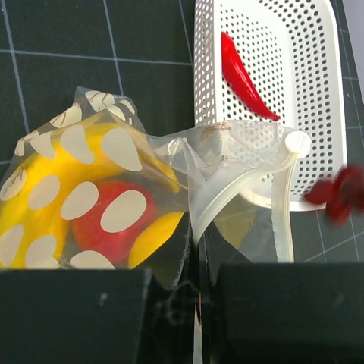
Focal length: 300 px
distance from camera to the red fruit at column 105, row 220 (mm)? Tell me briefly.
Looks like 229 mm.
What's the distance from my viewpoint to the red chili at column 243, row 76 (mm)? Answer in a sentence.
I'd say 409 mm.
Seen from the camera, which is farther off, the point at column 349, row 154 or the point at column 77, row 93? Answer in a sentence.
The point at column 349, row 154 is the farther one.
